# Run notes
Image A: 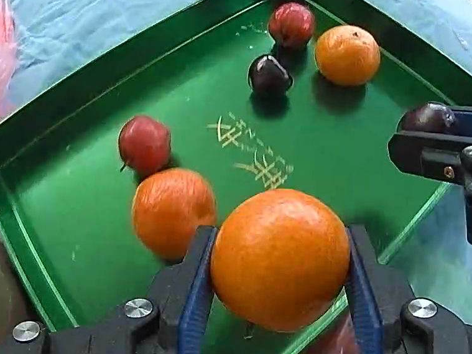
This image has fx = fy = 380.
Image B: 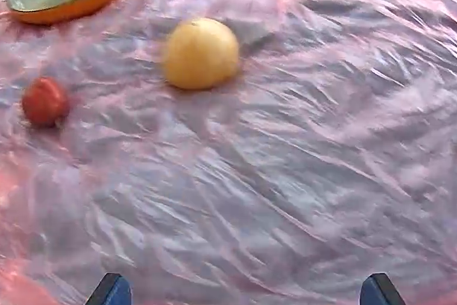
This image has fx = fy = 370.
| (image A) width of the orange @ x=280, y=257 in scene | 3.6 centimeters |
